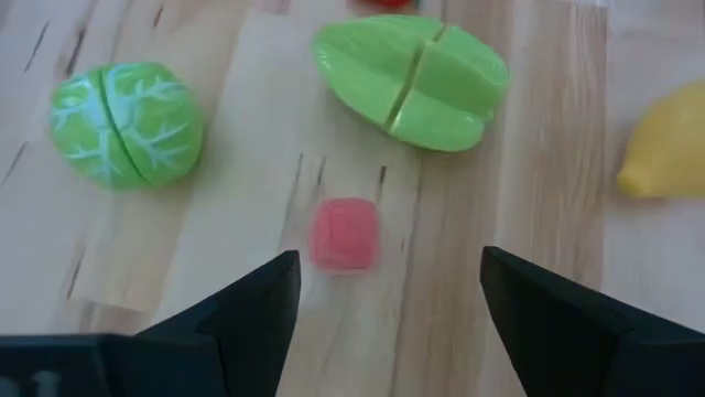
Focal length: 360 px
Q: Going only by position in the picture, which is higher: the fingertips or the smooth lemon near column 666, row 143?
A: The smooth lemon near column 666, row 143.
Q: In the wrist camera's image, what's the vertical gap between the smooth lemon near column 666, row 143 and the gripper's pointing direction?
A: 33 millimeters up.
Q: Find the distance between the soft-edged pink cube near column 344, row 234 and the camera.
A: 129 millimeters.
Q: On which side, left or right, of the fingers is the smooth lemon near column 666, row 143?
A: Right.
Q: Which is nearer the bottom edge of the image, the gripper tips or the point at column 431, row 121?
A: The gripper tips.
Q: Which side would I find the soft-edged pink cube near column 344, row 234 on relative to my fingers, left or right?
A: Left.
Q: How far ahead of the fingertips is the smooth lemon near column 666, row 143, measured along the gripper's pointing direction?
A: 26 millimeters.
